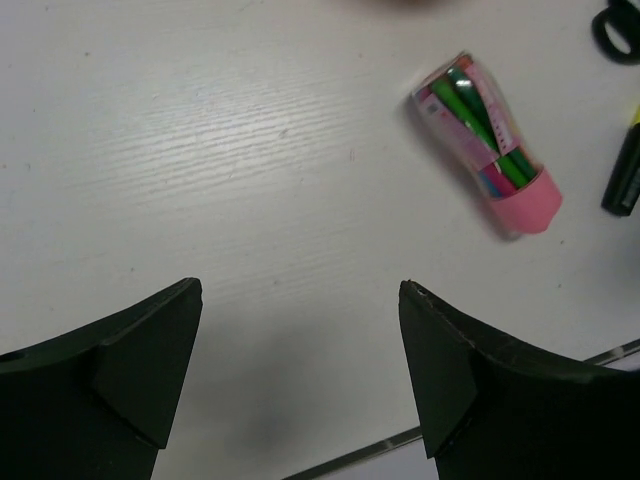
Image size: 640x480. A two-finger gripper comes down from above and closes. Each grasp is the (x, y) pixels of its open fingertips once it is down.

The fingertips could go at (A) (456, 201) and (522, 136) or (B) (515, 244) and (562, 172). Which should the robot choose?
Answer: A

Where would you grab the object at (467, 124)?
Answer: [[430, 180], [521, 121]]

